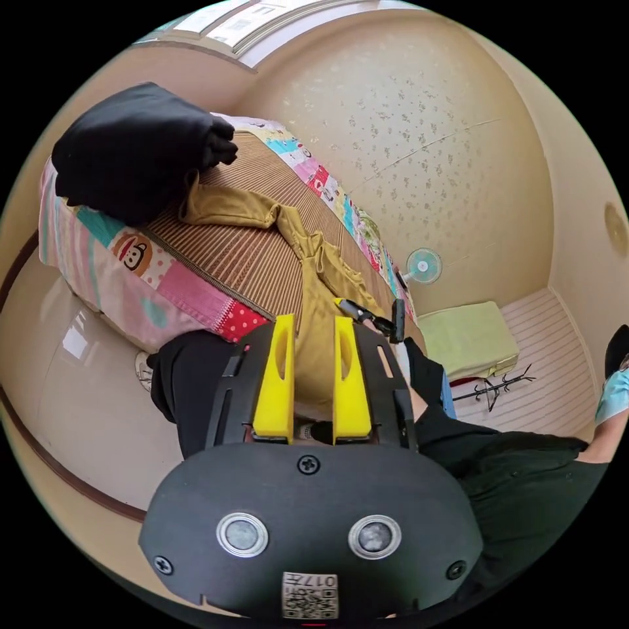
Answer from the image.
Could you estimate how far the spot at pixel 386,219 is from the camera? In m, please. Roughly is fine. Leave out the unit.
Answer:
1.50
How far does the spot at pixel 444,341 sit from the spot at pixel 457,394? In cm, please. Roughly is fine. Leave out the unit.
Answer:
77
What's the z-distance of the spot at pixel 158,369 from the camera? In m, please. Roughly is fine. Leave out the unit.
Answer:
0.24
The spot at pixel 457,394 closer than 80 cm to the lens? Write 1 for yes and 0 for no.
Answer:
0
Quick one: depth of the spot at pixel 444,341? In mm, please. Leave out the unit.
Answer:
2030
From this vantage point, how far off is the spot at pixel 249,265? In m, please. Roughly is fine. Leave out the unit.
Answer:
0.33
